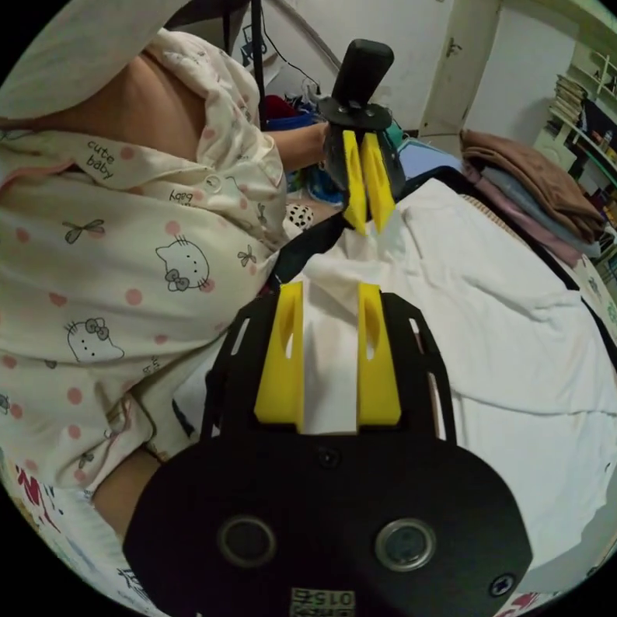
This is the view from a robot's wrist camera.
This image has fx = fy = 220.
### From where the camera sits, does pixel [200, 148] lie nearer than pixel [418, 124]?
Yes.

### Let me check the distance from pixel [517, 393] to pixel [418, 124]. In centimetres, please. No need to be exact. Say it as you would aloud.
Three hundred thirty-six centimetres.

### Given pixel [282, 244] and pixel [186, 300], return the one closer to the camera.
Pixel [186, 300].

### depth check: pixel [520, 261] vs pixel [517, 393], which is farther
Pixel [520, 261].

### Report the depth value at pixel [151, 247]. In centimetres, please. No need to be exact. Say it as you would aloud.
Twenty centimetres.

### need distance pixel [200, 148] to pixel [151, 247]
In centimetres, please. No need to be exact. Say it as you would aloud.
Fifteen centimetres.

